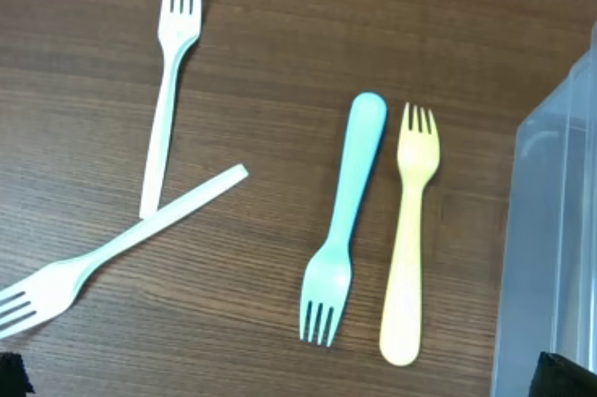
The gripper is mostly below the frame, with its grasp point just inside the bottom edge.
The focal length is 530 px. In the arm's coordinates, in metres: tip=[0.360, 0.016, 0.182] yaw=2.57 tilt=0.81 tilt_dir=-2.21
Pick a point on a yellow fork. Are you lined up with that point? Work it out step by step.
Yellow fork: at (419, 135)
Where the gripper would land if lowered vertically: (253, 383)
Error right in the picture ≈ 0.097 m
Error up in the picture ≈ 0.145 m
Picture right, in the arm's axes = (cos(yaw), sin(yaw)) = (cos(2.57), sin(2.57)) = (-0.841, 0.541)
Picture up, in the arm's axes = (-sin(yaw), cos(yaw)) = (-0.541, -0.841)
Move = error right × picture right + error up × picture up = 0.097 × (-0.841, 0.541) + 0.145 × (-0.541, -0.841) = (-0.160, -0.069) m
Goal = tip + move = (0.360, 0.016) + (-0.160, -0.069) = (0.200, -0.053) m
Distance to move = √((-0.160)² + (-0.069)²) = 0.174 m
Lined up (within 0.02 m)? 0.174 ≥ 0.02, so no
